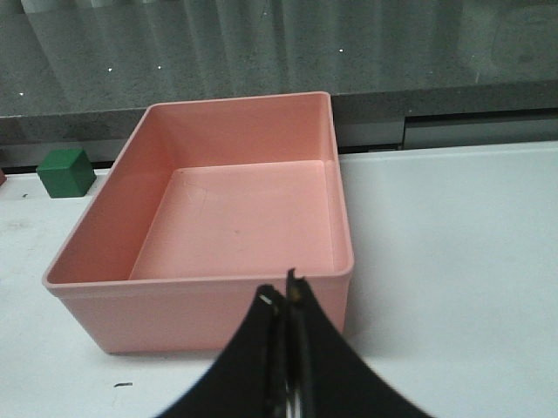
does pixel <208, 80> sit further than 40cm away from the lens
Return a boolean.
True
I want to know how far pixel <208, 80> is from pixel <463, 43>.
As the crow flies, pixel <208, 80> to pixel <463, 43> is 39.8cm.
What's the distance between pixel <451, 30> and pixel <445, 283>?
A string stretched from pixel <451, 30> to pixel <445, 283> would measure 48.9cm.
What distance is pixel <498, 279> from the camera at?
The depth of pixel <498, 279> is 42.0cm.
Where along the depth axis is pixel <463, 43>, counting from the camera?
The distance from the camera to pixel <463, 43> is 67.3cm.
